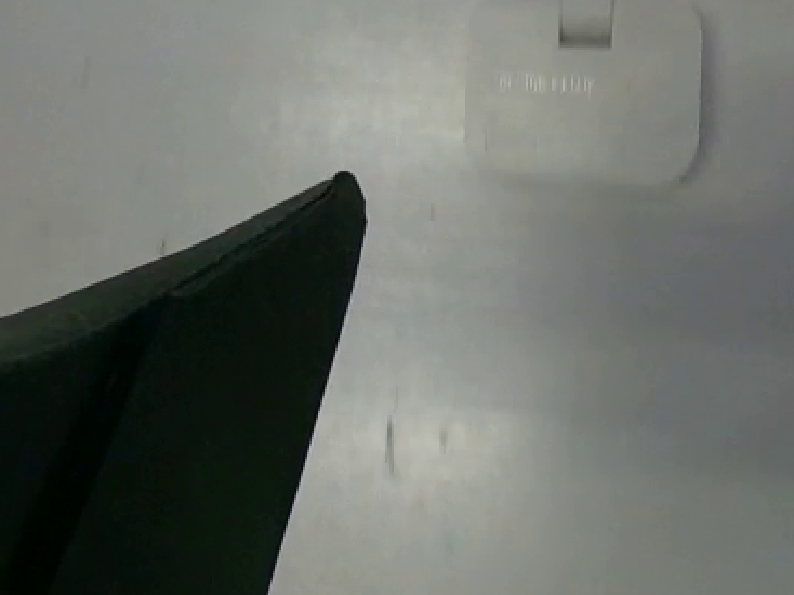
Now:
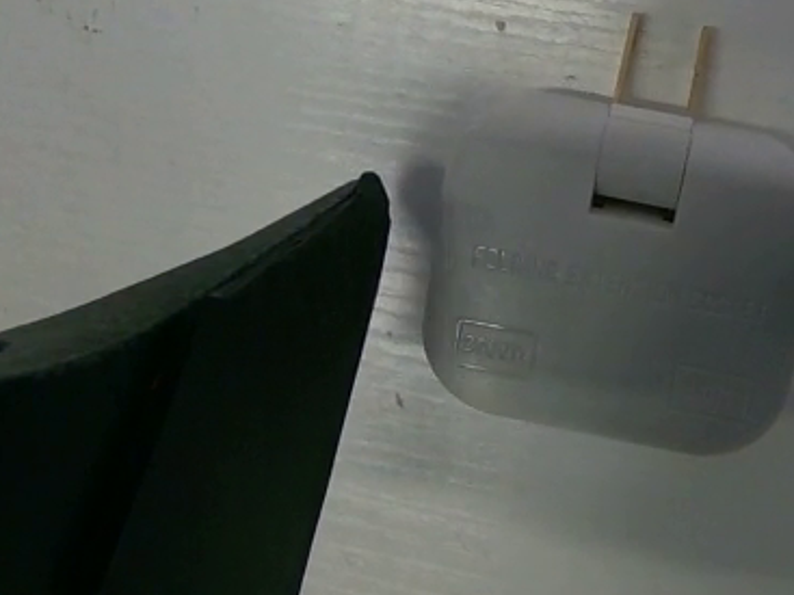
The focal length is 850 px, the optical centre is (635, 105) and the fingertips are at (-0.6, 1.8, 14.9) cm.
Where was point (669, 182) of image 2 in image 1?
[604, 23]
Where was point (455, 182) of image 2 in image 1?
[472, 39]
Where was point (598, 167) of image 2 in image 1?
[561, 21]
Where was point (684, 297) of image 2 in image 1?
[623, 92]
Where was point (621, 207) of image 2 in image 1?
[578, 43]
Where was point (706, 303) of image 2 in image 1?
[637, 94]
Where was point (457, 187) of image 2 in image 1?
[474, 41]
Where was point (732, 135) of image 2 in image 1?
out of view
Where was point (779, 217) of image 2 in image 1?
[674, 36]
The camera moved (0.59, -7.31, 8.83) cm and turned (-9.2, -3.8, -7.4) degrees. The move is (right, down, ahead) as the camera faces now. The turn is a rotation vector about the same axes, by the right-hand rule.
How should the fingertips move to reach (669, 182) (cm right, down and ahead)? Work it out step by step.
Match in image 1: (604, 23)
Lens distortion: small
Without the rotation = (604, 23) rotated by (9.2, 3.8, 7.4) degrees = (680, -118)
Shift in y = -118 − 182 = -300 px
Pixels from centre = -118 − 105 = -223 px
Depth = (focal length × move down − pixels from centre × move ahead) ÷ shift = (850 × (-7.31) − (-223) × 8.83) ÷ (-300) = (-6213.5 − (-1969.09)) ÷ (-300) = -4244.41 ÷ (-300) = 14.1 cm
Right of the camera = (x − centre x) × depth ÷ focal length = (669 − 635) × 14.1 ÷ 850 = 0.6 cm
Down from the camera = (y − centre y) × depth ÷ focal length = (182 − 105) × 14.1 ÷ 850 = 1.3 cm
Offset = (right, down, depth) − fingertips = (0.6, 1.3, 14.1) − (-0.6, 1.8, 14.9) = (1.2, -0.5, -0.8) cm
Between the fingers? yes
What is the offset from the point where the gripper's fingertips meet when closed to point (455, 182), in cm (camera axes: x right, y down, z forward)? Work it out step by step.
Match in image 1: (472, 39)
Lens distortion: small
Without the rotation = (472, 39) rotated by (9.2, 3.8, 7.4) degrees = (545, -117)
Shift in y = -117 − 182 = -299 px
Pixels from centre = -117 − 105 = -222 px
Depth = (focal length × move down − pixels from centre × move ahead) ÷ shift = (850 × (-7.31) − (-222) × 8.83) ÷ (-299) = (-6213.5 − (-1960.26)) ÷ (-299) = -4253.24 ÷ (-299) = 14.2 cm
Right of the camera = (x − centre x) × depth ÷ focal length = (455 − 635) × 14.2 ÷ 850 = -3.0 cm
Down from the camera = (y − centre y) × depth ÷ focal length = (182 − 105) × 14.2 ÷ 850 = 1.3 cm
Offset = (right, down, depth) − fingertips = (-3.0, 1.3, 14.2) − (-0.6, 1.8, 14.9) = (-2.4, -0.5, -0.7) cm
Between the fingers? maybe
